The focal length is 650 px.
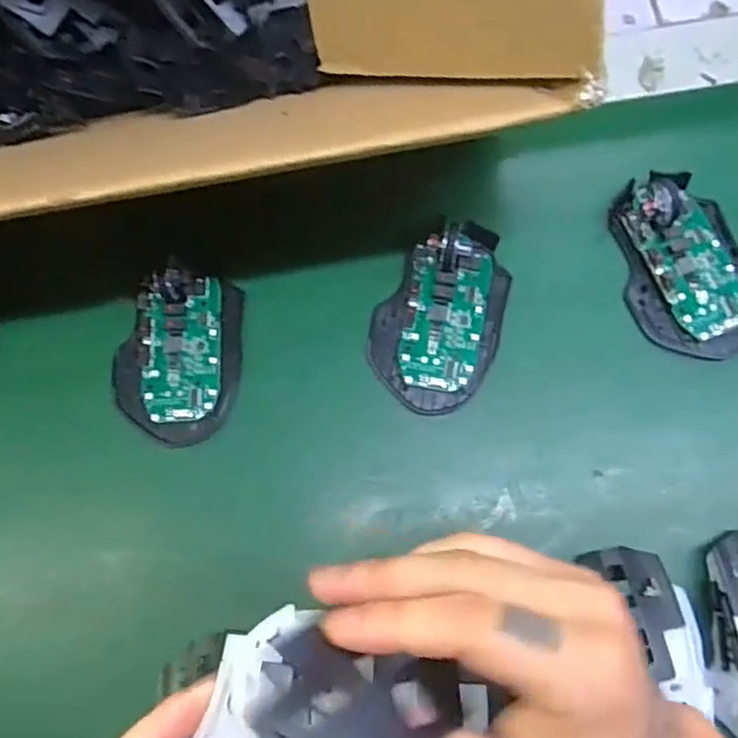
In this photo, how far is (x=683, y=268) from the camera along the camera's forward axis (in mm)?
379

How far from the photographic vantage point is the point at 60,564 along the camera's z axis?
1.303 ft

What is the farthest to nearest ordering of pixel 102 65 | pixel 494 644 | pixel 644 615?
pixel 102 65 > pixel 644 615 > pixel 494 644

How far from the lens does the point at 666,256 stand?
1.245ft

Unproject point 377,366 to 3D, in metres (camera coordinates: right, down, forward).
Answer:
(0.006, -0.001, 0.383)

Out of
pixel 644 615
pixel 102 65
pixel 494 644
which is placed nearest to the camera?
pixel 494 644

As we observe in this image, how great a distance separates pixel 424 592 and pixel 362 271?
0.803 feet

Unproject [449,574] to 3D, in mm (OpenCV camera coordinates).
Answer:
(26, 66, 206)

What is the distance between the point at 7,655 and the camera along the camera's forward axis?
376 millimetres

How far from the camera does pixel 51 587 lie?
0.392 meters

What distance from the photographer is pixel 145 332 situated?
392 mm

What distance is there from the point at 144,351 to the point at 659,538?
1.020ft

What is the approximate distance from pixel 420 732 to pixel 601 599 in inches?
2.72

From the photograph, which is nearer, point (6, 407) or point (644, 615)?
point (644, 615)

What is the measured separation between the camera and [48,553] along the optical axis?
395mm

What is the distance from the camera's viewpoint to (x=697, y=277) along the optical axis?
0.377m

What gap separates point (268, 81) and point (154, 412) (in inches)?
7.76

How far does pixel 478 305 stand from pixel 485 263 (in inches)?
1.05

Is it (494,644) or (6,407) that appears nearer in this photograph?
(494,644)

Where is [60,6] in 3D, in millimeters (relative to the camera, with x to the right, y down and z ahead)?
(-159, -187, 351)

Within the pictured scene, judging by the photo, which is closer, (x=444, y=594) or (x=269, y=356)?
(x=444, y=594)

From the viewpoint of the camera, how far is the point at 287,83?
1.205 ft

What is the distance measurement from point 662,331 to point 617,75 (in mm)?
175
